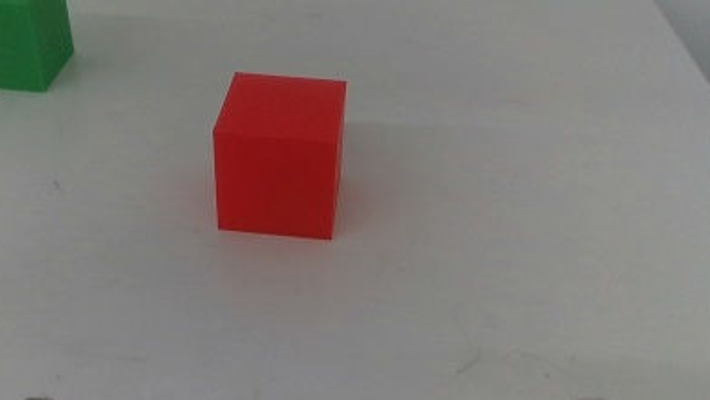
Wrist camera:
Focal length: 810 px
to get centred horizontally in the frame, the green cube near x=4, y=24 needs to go right.
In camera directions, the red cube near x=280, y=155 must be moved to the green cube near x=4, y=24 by 143 mm left, 78 mm up and 96 mm forward.
